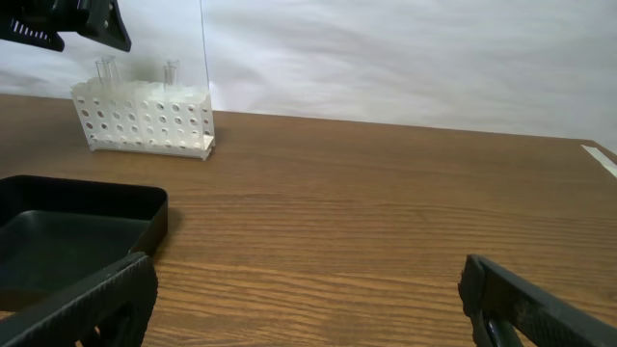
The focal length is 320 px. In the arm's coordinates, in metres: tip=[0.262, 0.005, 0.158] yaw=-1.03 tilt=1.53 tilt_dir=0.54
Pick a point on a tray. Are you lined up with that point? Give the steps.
Tray: at (67, 236)
Going straight down, the gripper lands: below the picture
Gap right in the picture ≈ -0.241 m
Gap up in the picture ≈ 0.172 m
Picture right, in the arm's axes = (cos(yaw), sin(yaw)) = (cos(-1.03), sin(-1.03)) = (0.515, -0.857)
Picture up, in the arm's axes = (-sin(yaw), cos(yaw)) = (0.857, 0.515)
Move = gap right × picture right + gap up × picture up = -0.241 × (0.515, -0.857) + 0.172 × (0.857, 0.515) = (0.023, 0.295) m
Goal = tip + move = (0.262, 0.005) + (0.023, 0.295) = (0.285, 0.300) m
Length of the move = √(0.023² + 0.295²) = 0.296 m
Lined up (within 0.02 m)? 0.296 ≥ 0.02, so no
